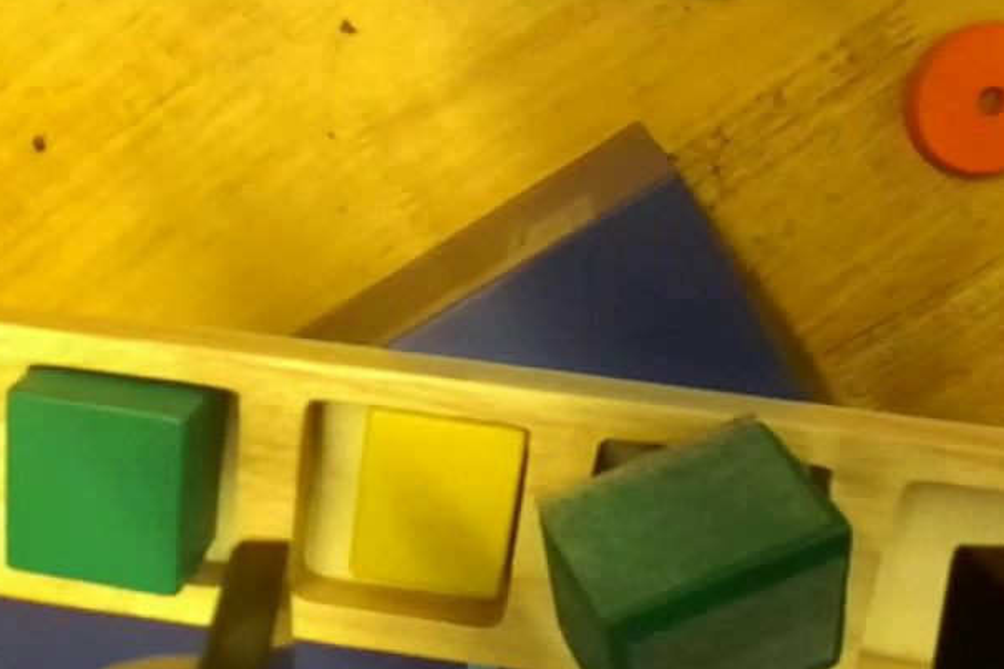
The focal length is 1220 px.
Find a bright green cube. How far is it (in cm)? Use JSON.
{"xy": [93, 483], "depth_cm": 20.6}
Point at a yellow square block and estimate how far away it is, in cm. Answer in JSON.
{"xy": [440, 502], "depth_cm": 21.4}
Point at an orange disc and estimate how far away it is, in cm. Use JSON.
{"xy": [961, 136], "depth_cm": 30.0}
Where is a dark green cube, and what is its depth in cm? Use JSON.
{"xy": [697, 566], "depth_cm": 17.8}
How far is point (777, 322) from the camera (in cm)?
33.0
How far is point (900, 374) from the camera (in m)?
0.330
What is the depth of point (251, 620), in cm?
13.3
